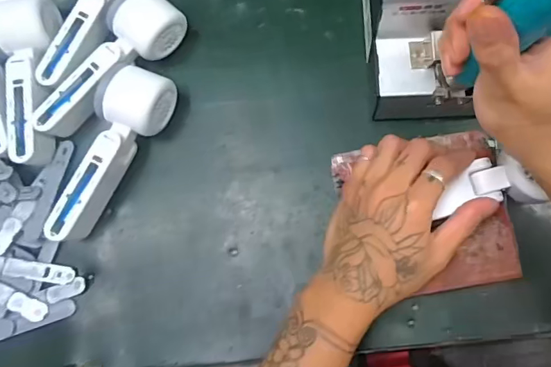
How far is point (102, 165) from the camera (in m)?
0.398
